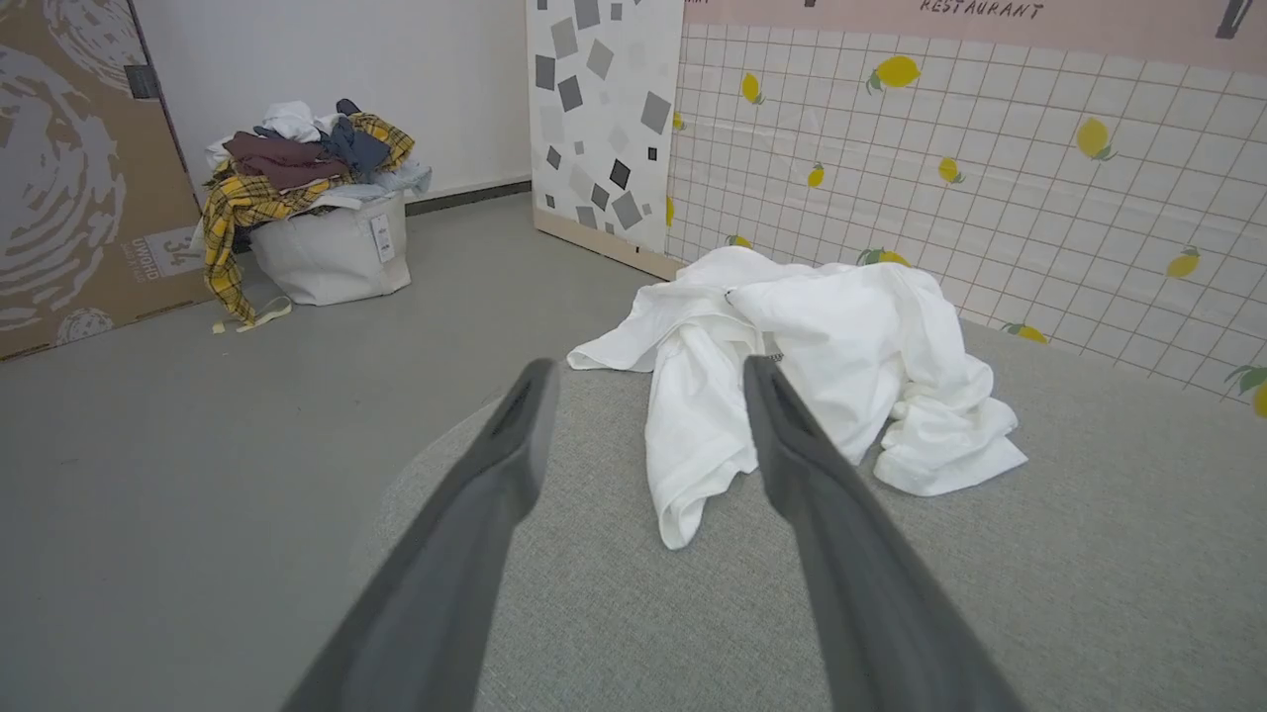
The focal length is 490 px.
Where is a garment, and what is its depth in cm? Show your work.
Location: (292, 161)
Endpoints: (281, 190), (289, 139)
Size in the image = sqrt((289 - 281)^2 + (190 - 139)^2) = 52 px
True size: about 10.7 cm
Depth = focal length * true size / size in the image = 490 * 10.7 / 52 = 100.8 cm
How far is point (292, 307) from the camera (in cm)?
123.4
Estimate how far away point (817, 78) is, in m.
0.935
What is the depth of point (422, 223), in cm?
172.8
